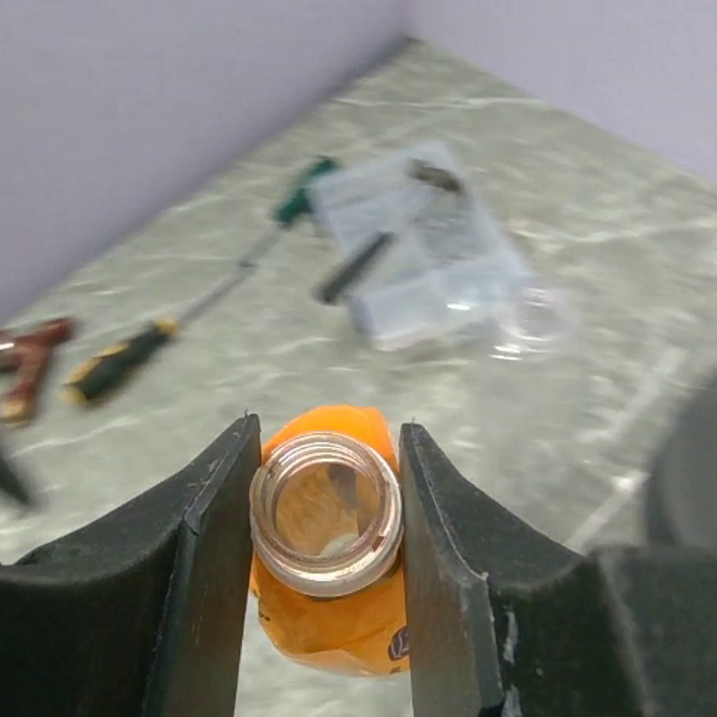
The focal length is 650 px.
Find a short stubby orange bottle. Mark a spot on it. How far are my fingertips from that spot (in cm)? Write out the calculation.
Where the fingertips would meet: at (330, 437), depth ≈ 14.9 cm
Short stubby orange bottle: at (327, 574), depth ≈ 12.7 cm
Ahead = object depth − fingertip depth = 12.7 − 14.9 = -2.2 cm
Right of the fingertips ≈ 0.0 cm
Down from the fingertips ≈ 2.4 cm
Straight-line distance = √(ahead² + right² + down²) = √((-2.2)² + 0.0² + 2.4²) = 3.3 cm
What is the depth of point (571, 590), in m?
0.04
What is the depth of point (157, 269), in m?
0.63
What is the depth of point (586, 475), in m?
0.46
